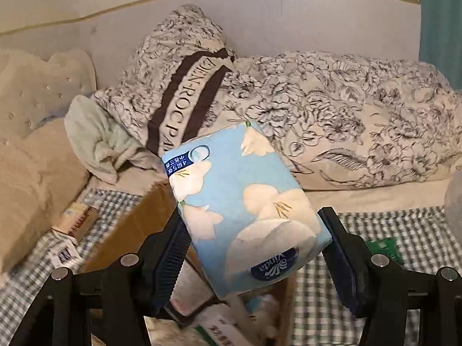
the green packet near (385, 246) to the light blue tissue pack near (253, 224) dist (inches): 16.2
camera-to-light blue tissue pack near (253, 224) distance (inches): 3.6
width (the light blue tissue pack near (253, 224)) (inches): 1.9
